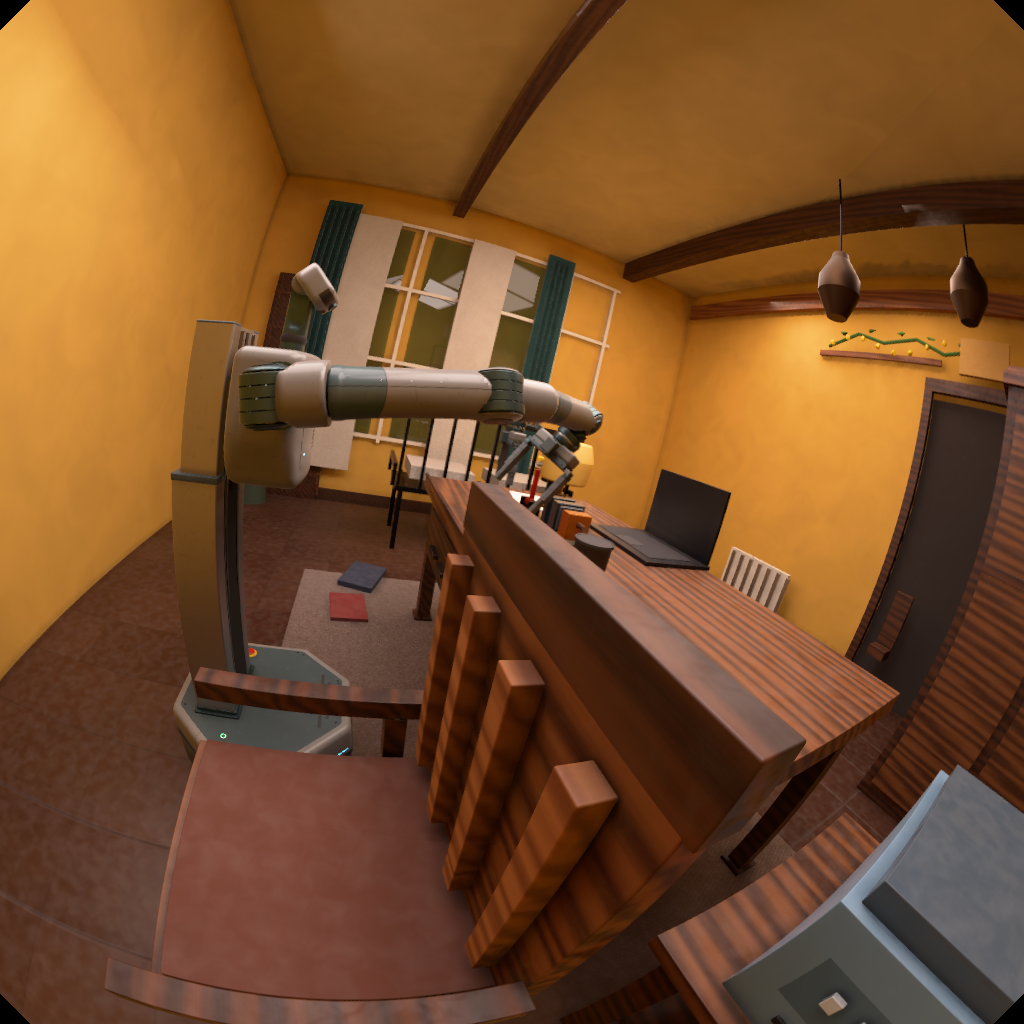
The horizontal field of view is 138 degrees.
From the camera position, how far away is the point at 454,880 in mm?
383

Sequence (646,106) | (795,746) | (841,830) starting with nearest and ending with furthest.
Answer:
(795,746), (841,830), (646,106)

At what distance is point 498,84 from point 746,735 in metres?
3.069

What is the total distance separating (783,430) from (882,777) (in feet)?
10.017

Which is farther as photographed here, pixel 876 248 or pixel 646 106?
pixel 876 248

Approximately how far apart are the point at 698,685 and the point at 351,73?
3328 millimetres

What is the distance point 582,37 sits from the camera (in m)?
1.027

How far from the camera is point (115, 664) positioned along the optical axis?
43.00 inches

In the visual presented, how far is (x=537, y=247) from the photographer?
3.868 m

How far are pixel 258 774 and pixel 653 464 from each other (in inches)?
202.62

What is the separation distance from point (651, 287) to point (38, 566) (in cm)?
579.7

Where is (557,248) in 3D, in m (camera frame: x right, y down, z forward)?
(0.488, -2.828, 3.930)

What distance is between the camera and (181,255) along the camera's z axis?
5.632ft

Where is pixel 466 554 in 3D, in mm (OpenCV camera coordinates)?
(-62, 58, 578)

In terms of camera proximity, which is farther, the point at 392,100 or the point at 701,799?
the point at 392,100

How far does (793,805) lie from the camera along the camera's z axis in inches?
32.43

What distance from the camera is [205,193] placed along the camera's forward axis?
1.653m

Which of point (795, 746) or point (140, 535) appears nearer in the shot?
point (795, 746)

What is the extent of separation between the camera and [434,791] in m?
0.491

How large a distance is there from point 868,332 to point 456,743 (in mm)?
4014

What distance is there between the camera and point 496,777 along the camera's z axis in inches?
13.19

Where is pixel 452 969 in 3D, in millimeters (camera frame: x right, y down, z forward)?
(-73, 560, 296)

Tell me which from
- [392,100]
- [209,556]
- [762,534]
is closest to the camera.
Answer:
[209,556]
